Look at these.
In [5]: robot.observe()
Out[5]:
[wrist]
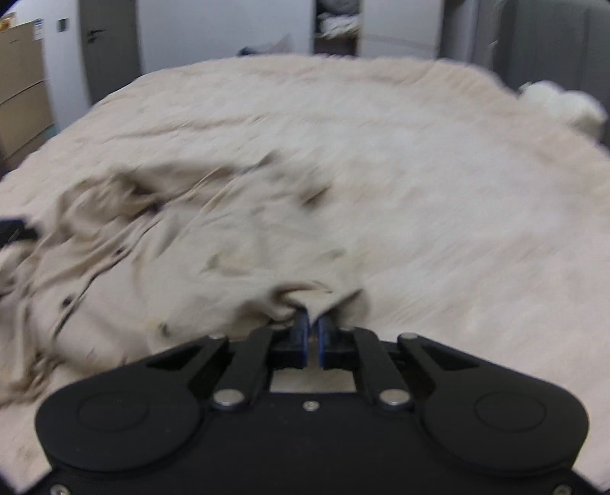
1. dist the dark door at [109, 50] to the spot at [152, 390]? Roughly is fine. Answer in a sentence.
The segment joining the dark door at [109, 50] and the spot at [152, 390] has a length of 273 cm.
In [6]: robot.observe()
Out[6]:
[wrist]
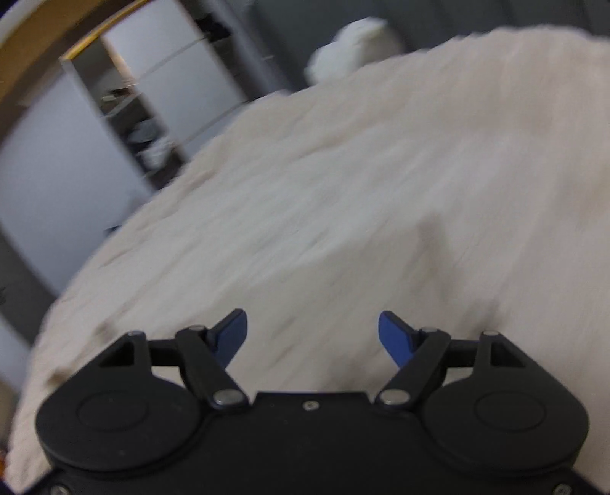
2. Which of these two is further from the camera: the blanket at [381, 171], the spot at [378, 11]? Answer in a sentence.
Checking the blanket at [381, 171] against the spot at [378, 11], the farther from the camera turns out to be the spot at [378, 11].
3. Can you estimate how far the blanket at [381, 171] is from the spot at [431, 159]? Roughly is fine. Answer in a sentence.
Measured point to point, the spot at [431, 159] and the blanket at [381, 171] are 7 cm apart.
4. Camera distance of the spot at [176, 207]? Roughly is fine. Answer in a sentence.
Along the camera's viewing axis, the spot at [176, 207] is 102 cm out.
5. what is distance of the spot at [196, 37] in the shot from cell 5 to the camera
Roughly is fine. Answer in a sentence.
Along the camera's viewing axis, the spot at [196, 37] in the shot from cell 5 is 178 cm out.
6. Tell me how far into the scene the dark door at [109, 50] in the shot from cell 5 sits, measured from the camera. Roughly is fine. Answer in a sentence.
Seen from the camera, the dark door at [109, 50] in the shot from cell 5 lies at a depth of 142 cm.
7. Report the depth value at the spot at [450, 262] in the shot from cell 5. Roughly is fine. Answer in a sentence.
The spot at [450, 262] in the shot from cell 5 is at a depth of 30 cm.
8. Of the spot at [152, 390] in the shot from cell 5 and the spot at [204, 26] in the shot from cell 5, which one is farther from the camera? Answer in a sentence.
As for the spot at [204, 26] in the shot from cell 5 and the spot at [152, 390] in the shot from cell 5, the farther away is the spot at [204, 26] in the shot from cell 5.
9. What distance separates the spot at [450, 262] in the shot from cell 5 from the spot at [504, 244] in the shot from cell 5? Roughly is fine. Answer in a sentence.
The spot at [504, 244] in the shot from cell 5 lies at a distance from the spot at [450, 262] in the shot from cell 5 of about 10 cm.
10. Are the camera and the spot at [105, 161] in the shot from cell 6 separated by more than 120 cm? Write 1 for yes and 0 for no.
1
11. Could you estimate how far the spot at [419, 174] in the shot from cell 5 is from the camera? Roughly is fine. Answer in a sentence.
In camera coordinates, the spot at [419, 174] in the shot from cell 5 has a depth of 43 cm.
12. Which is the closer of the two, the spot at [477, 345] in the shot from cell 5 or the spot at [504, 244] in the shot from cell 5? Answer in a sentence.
Out of the spot at [477, 345] in the shot from cell 5 and the spot at [504, 244] in the shot from cell 5, closest to the camera is the spot at [477, 345] in the shot from cell 5.
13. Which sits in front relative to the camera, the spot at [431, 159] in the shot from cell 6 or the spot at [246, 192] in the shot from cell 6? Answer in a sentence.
In the depth comparison of the spot at [431, 159] in the shot from cell 6 and the spot at [246, 192] in the shot from cell 6, the closer one is the spot at [431, 159] in the shot from cell 6.
